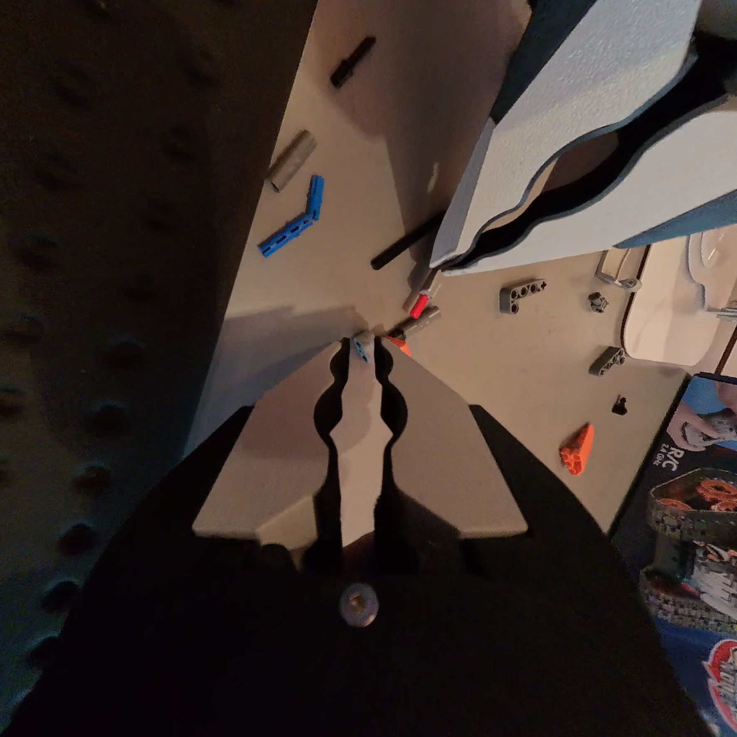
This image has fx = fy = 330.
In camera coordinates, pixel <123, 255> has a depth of 9.7 cm.
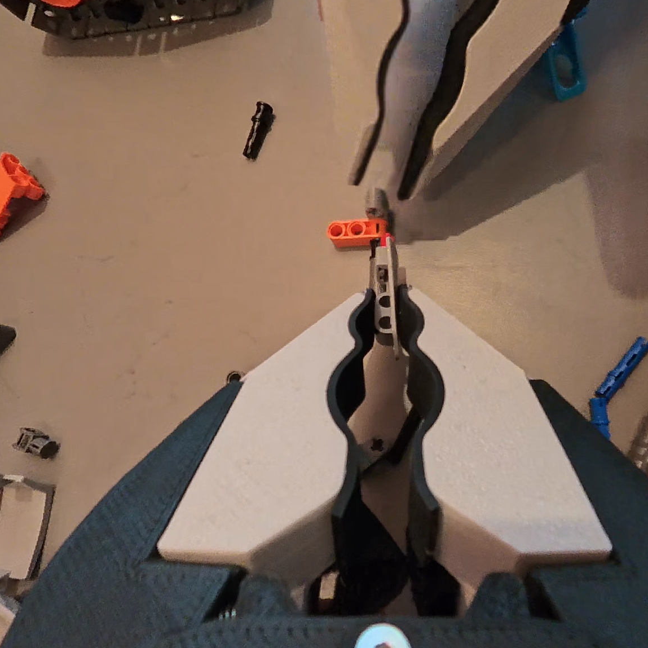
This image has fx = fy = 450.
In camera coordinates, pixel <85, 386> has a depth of 20.3 cm.
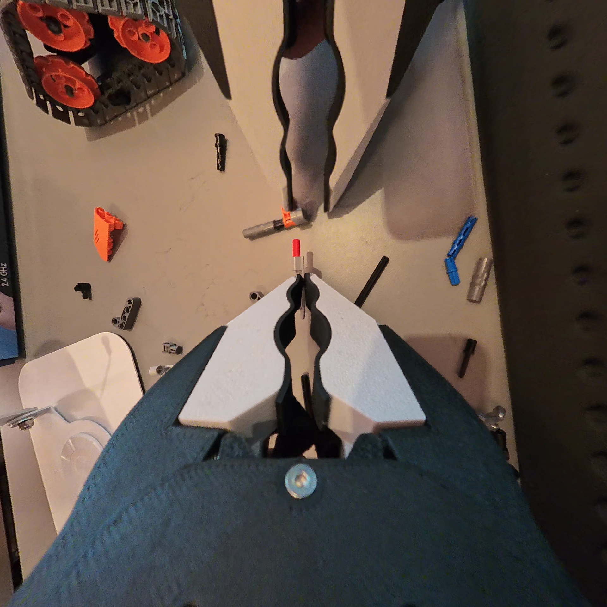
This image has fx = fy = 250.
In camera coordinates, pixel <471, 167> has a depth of 14.5 cm.
